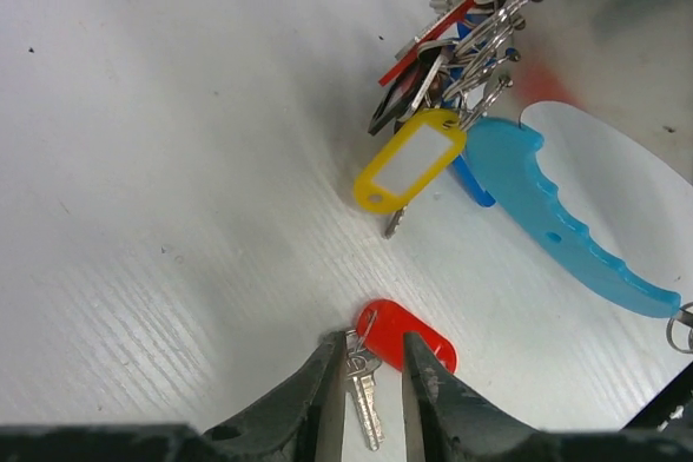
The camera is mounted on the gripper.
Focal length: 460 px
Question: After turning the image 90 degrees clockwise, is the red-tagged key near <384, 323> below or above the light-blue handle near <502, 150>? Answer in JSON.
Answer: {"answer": "above"}

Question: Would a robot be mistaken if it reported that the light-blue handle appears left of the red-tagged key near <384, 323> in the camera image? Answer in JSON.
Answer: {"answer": "yes"}

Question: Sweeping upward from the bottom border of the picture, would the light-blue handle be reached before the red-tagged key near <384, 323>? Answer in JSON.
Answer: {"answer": "no"}

